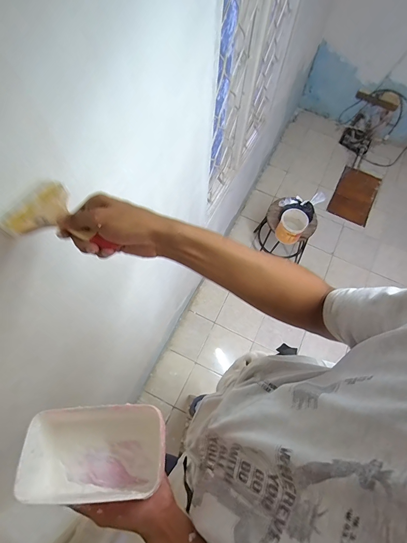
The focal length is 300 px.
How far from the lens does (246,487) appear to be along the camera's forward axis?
0.334 m

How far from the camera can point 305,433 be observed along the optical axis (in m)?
0.284

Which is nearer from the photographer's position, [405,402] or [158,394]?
[405,402]

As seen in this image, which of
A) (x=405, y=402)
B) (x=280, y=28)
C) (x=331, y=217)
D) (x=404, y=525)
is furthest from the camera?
(x=331, y=217)

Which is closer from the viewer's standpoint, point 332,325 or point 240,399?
point 332,325

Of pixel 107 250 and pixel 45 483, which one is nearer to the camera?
pixel 107 250

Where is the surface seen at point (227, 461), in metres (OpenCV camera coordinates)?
(0.031, 0.245, 0.392)

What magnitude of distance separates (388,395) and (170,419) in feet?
6.047

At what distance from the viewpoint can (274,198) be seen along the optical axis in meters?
2.657

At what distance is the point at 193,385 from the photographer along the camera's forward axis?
1.930 meters

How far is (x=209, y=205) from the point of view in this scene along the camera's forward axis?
63.57 inches

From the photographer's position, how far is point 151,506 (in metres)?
0.417

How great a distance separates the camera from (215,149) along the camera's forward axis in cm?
137.4

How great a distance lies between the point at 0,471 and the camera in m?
0.638

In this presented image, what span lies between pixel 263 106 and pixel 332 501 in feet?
6.281

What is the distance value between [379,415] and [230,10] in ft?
3.823

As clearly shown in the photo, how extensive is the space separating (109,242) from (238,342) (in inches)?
74.90

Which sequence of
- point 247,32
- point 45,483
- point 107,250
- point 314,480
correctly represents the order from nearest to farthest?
point 314,480, point 107,250, point 45,483, point 247,32

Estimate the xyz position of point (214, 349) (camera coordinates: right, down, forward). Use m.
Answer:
(0.076, 0.534, 2.067)

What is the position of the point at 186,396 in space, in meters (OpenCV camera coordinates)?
(-0.109, 0.783, 1.903)

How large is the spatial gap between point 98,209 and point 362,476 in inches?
12.98

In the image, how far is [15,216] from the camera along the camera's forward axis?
1.294 feet

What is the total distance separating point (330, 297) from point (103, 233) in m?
0.290
